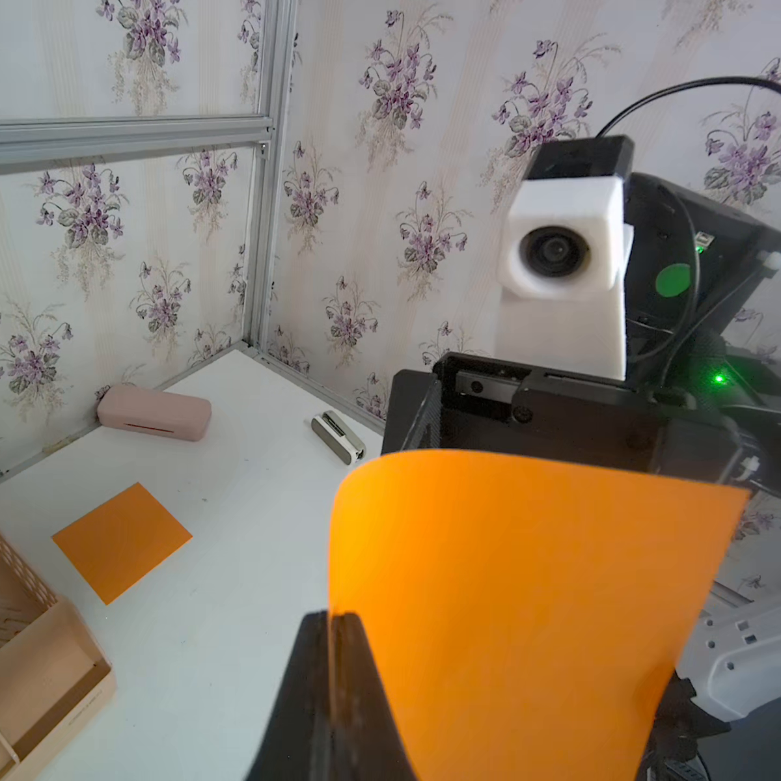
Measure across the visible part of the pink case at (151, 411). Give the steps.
Actual size ≈ 16.9 cm
Edges: (99, 402), (207, 421)
Size in pixels = sqrt((207 - 99)^2 + (421 - 402)^2) = 110 px
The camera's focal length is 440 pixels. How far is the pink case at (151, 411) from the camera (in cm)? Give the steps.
Distance = focal length * actual size / size in pixels = 440 * 16.9 / 110 = 67.6 cm
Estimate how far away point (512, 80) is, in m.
0.578
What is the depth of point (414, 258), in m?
0.742
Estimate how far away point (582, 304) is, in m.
0.158
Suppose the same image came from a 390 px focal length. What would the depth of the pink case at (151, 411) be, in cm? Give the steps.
Distance = focal length * actual size / size in pixels = 390 * 16.9 / 110 = 59.9 cm
